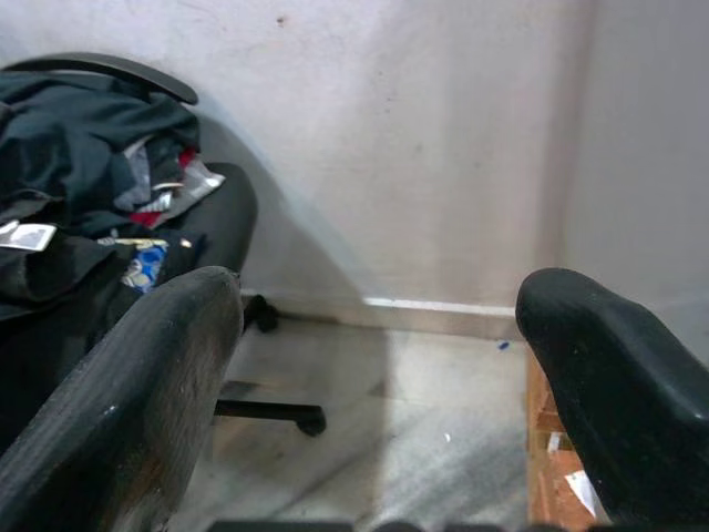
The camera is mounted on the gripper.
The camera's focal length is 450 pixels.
| estimated depth of the spot at pixel (x=225, y=218) | 0.612m |
| more distant: the spot at pixel (x=294, y=251) or the spot at pixel (x=350, y=177) | the spot at pixel (x=294, y=251) |
| more distant of the spot at pixel (x=548, y=31) / the spot at pixel (x=219, y=307) | the spot at pixel (x=548, y=31) |
